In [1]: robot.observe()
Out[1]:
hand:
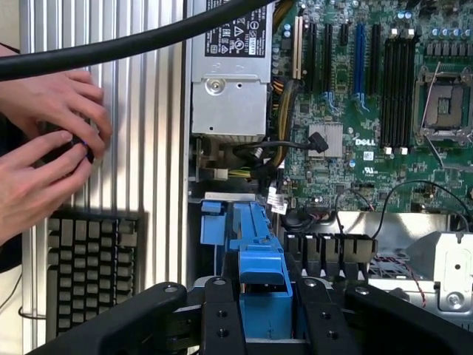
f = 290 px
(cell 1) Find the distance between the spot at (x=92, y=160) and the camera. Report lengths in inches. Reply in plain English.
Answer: Looking through the camera, the spot at (x=92, y=160) is about 15.9 inches away.
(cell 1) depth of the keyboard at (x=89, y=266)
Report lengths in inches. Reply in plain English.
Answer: The distance between the lens and the keyboard at (x=89, y=266) is 15.6 inches.
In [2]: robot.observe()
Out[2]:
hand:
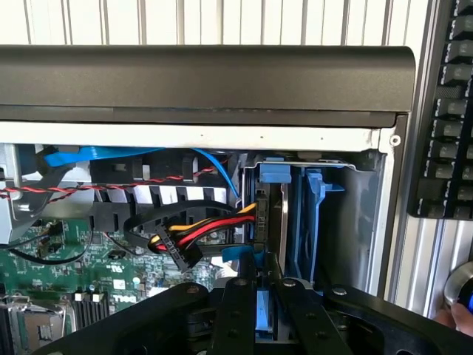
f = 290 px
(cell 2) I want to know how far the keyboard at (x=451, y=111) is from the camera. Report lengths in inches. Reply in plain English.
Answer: The keyboard at (x=451, y=111) has a depth from the camera of 10.0 inches.
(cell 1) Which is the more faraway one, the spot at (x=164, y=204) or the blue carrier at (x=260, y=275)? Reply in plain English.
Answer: Out of the spot at (x=164, y=204) and the blue carrier at (x=260, y=275), the one further from the camera is the spot at (x=164, y=204).
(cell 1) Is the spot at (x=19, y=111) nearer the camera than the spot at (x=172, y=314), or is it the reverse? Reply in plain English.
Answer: Of the spot at (x=19, y=111) and the spot at (x=172, y=314), the camera is closer to the spot at (x=172, y=314).
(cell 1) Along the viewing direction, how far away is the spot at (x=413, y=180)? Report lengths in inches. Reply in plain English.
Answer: The camera depth at the spot at (x=413, y=180) is 15.2 inches.
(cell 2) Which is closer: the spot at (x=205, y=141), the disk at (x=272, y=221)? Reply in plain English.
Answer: Comparing how far the spot at (x=205, y=141) and the disk at (x=272, y=221) are from the camera, the nearer is the spot at (x=205, y=141).
